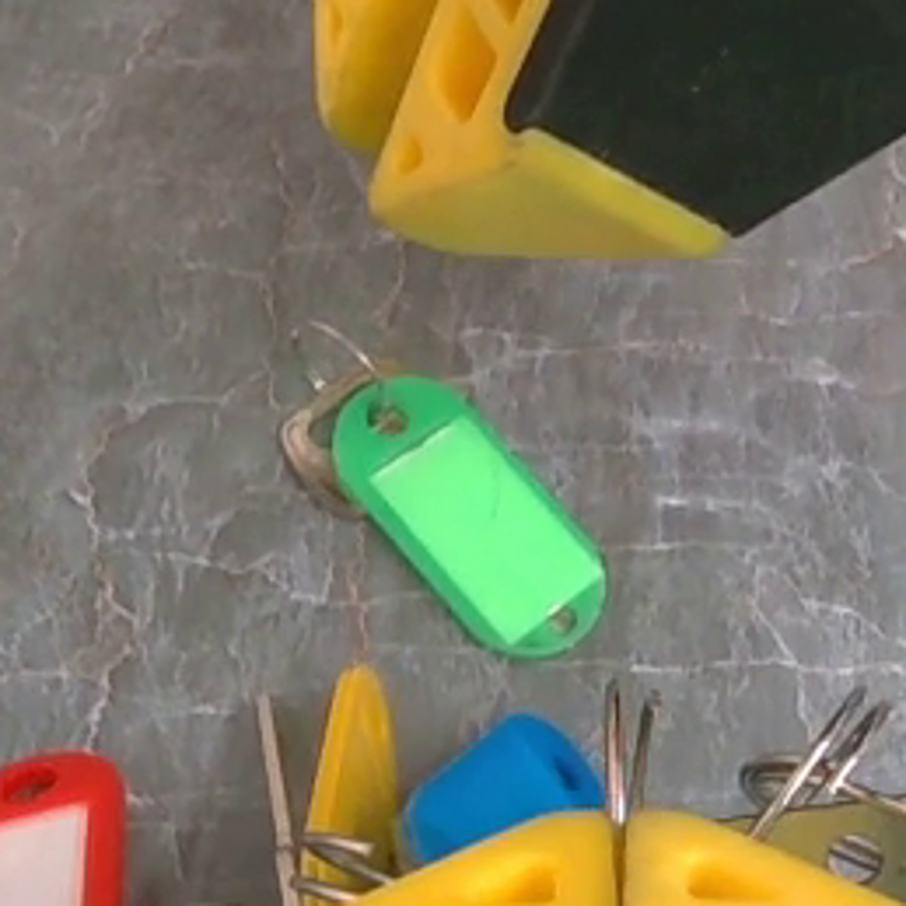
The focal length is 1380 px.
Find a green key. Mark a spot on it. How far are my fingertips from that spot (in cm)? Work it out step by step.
Where the fingertips would meet: at (619, 883), depth ~ 9.4 cm
Green key: at (484, 522), depth ~ 19.6 cm
Forward = object depth - fingertip depth = 19.6 - 9.4 = 10.2 cm
Right of the fingertips ~ -1.8 cm
Down from the fingertips ~ -1.4 cm
Straight-line distance = sqrt(forward**2 + right**2 + down**2) = sqrt(10.2**2 + (-1.8)**2 + (-1.4)**2) = 10.5 cm
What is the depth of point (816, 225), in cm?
24.2
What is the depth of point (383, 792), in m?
0.17
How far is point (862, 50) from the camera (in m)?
0.14
